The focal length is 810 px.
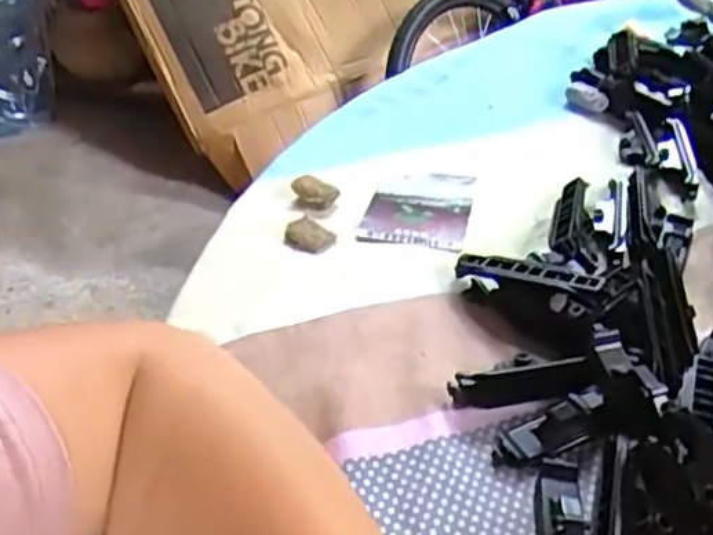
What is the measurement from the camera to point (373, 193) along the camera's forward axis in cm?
51.2

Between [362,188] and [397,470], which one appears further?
[362,188]

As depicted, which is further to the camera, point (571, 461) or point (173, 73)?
point (173, 73)

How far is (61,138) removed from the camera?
220.0 cm

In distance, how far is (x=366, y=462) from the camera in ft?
1.120

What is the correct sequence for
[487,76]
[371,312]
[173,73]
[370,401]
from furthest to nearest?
[173,73] → [487,76] → [371,312] → [370,401]

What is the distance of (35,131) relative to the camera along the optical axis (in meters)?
2.231

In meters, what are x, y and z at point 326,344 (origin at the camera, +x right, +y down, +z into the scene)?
(-0.015, 0.037, 0.384)

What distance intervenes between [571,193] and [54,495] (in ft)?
1.180

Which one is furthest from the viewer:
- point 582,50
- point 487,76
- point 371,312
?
point 582,50

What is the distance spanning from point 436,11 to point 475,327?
1.730 m

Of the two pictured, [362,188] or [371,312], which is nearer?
[371,312]

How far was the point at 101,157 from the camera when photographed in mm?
2181

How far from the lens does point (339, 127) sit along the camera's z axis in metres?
0.596

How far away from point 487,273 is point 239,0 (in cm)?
189.1

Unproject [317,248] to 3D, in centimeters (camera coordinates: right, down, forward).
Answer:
(-2.3, -1.0, 46.7)

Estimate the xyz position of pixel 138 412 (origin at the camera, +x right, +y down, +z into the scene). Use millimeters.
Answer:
(-78, 52, 280)

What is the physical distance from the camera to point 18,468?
9.31 inches

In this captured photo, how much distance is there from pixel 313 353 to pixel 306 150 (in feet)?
0.747

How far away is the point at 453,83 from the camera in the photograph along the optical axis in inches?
25.21

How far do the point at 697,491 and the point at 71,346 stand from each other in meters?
0.241

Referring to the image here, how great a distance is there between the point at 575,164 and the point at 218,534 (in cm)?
37.0

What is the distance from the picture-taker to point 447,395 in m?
0.379
